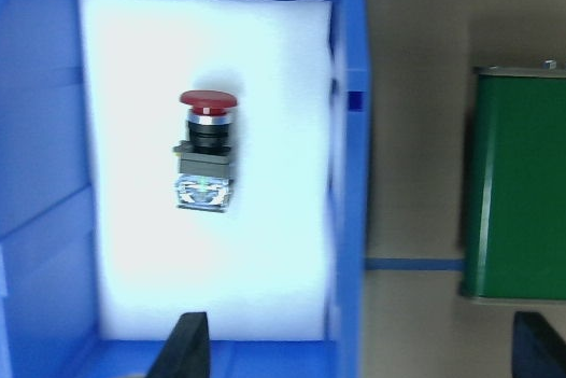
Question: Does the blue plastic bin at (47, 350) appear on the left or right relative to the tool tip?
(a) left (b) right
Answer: a

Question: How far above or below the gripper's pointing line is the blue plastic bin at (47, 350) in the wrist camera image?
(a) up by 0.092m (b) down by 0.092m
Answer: b

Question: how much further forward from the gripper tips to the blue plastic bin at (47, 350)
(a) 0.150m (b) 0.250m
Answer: a

